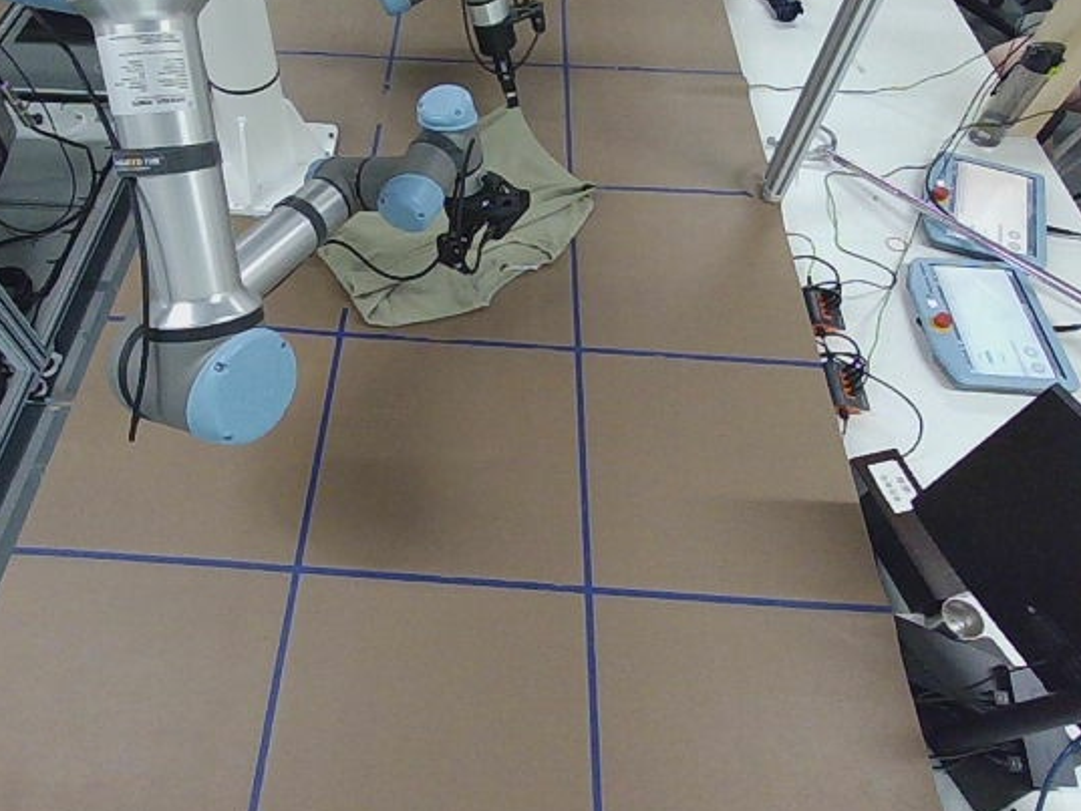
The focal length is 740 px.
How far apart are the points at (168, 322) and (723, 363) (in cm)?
90.2
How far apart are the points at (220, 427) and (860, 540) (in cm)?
89.4
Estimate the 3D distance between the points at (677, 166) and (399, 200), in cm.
80.2
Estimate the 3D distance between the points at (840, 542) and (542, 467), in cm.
42.5
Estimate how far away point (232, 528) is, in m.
1.055
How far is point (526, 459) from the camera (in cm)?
111.7
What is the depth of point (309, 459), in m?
1.118
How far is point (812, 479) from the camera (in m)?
1.096
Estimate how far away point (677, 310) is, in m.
1.287
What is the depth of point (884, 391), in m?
1.306
